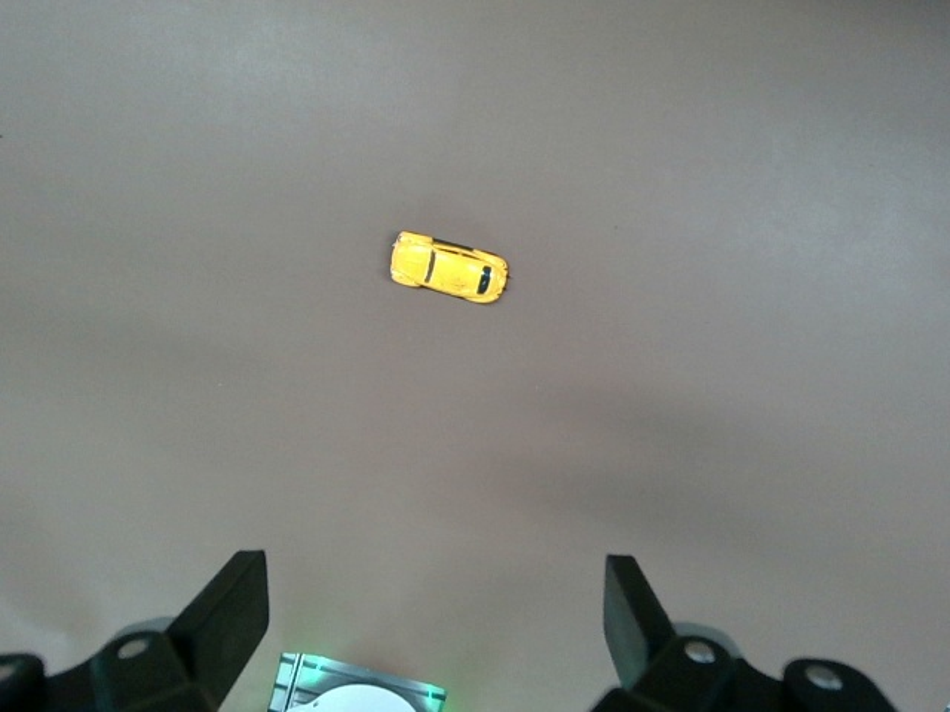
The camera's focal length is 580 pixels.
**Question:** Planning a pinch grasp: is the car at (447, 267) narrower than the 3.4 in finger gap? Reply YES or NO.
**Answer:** YES

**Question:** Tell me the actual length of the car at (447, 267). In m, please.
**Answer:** 0.108 m

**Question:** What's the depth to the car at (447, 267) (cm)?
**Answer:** 50.8 cm

